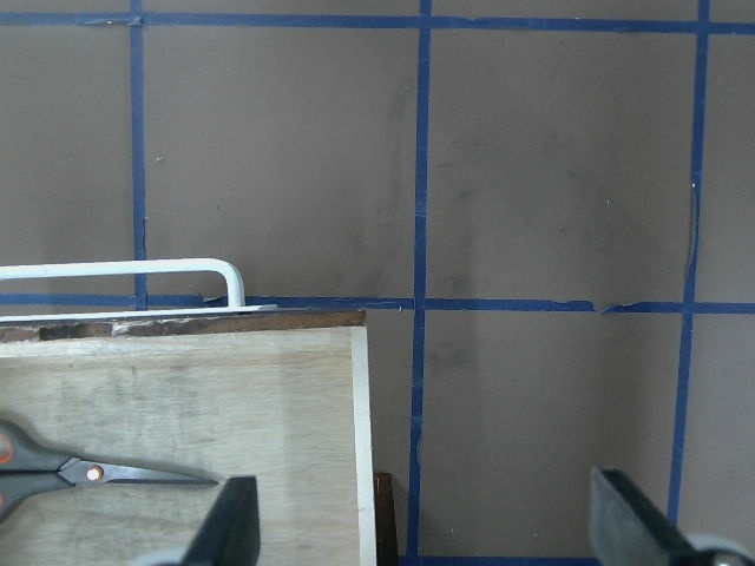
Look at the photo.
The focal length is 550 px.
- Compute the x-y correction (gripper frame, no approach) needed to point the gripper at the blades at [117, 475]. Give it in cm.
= 18.6 to the left, then 8.8 down
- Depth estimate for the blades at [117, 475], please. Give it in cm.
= 35.9
